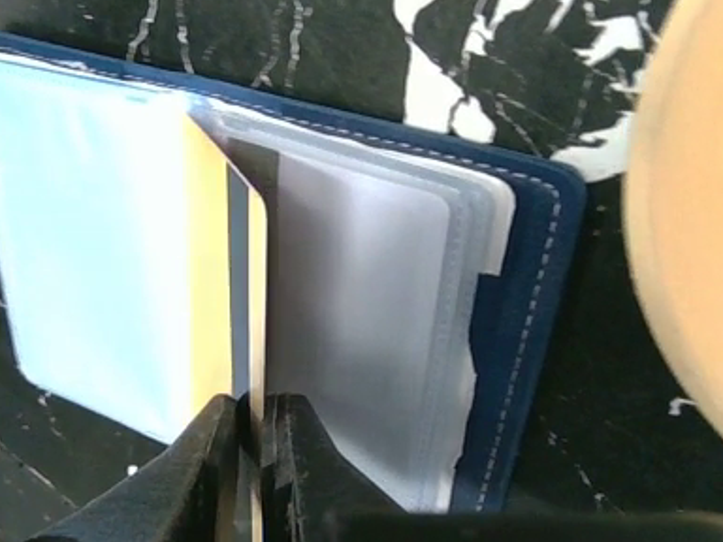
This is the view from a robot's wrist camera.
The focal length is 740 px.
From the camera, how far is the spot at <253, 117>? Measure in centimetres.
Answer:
14.7
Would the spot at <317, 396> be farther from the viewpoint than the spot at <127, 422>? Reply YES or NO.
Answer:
NO
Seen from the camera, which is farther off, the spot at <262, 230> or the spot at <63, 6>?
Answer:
spot at <63, 6>
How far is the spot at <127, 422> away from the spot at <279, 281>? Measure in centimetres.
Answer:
7.8
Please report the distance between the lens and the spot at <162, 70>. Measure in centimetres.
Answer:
15.8
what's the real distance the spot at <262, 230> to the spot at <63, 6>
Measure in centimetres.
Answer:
7.8
